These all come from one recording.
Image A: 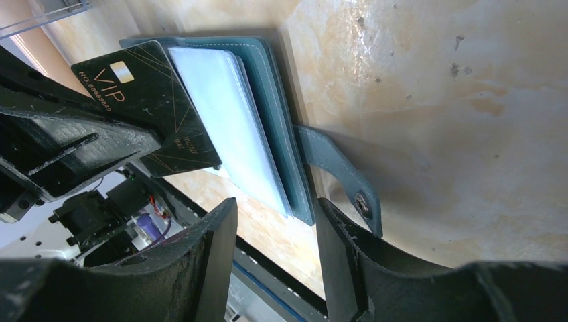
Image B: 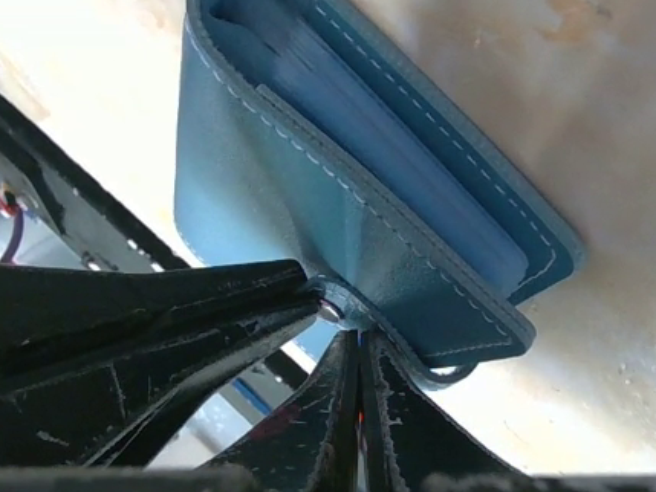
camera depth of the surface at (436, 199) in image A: 10.2 centimeters
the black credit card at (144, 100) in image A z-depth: 16.7 centimeters
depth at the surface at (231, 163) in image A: 17.7 centimeters
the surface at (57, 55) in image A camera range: 38.2 centimeters
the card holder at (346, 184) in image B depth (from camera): 10.2 centimeters
